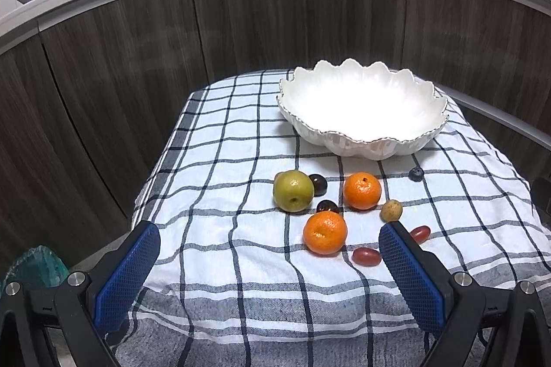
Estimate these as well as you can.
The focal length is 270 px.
If the gripper were lined up over the green apple but meant to reach the blueberry, which way should it shift in the image, left or right? Return JSON. -> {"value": "right"}
After rotating the photo 90 degrees counterclockwise, is the small tan fruit at (x=391, y=210) lower or higher than the green apple? Return JSON. -> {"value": "higher"}
Which side of the frame should the arm head for if it wants to touch the blueberry: right or left? Return JSON. -> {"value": "right"}
If the hand sits mid-frame, which side of it, right or left, has less room to spare because of the empty white scalloped bowl at (x=362, y=112)? Return JSON. -> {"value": "right"}
